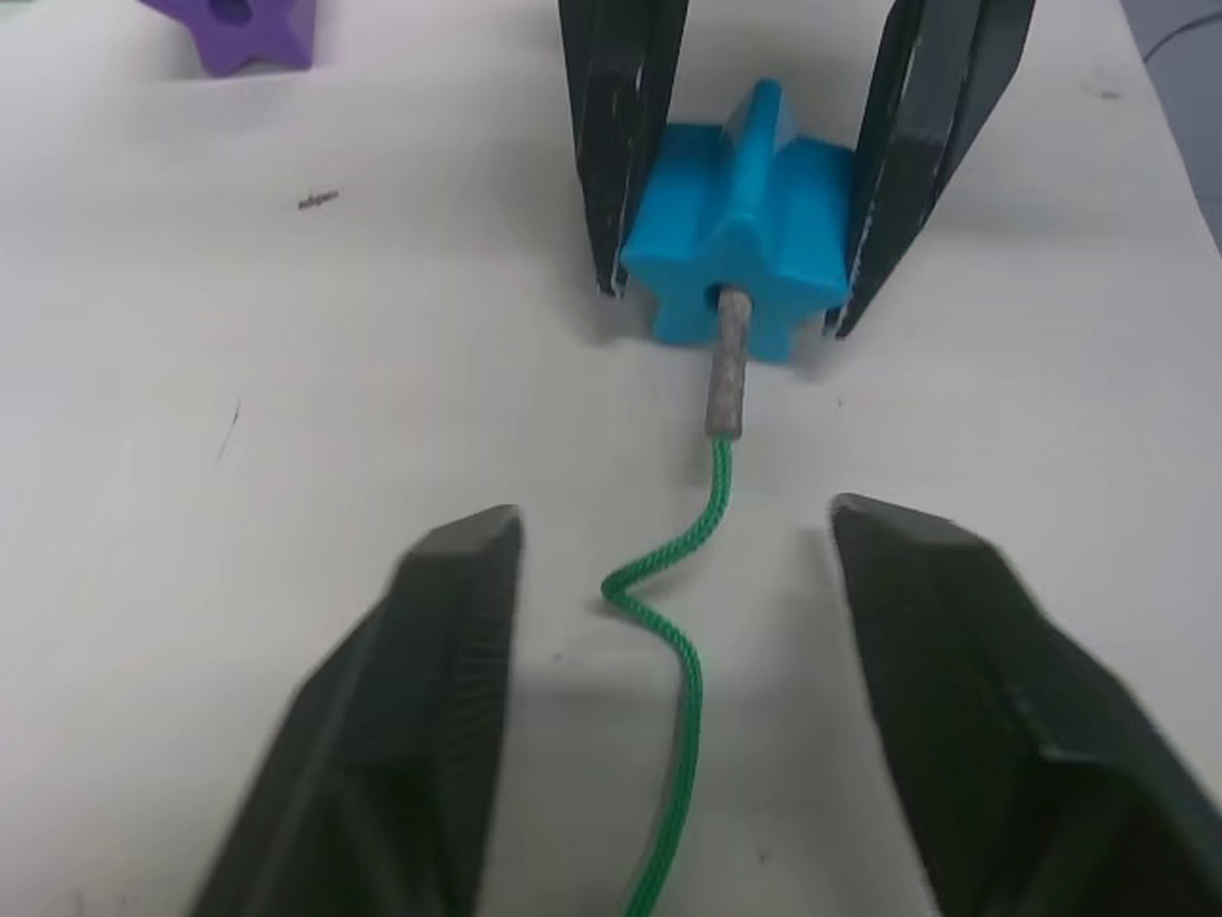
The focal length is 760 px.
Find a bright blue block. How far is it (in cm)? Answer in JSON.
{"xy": [745, 205], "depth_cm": 9.9}
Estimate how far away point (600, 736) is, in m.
0.096
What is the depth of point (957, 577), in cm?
7.0
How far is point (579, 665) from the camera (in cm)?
10.0
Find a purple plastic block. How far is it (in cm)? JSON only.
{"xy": [235, 33], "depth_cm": 15.1}
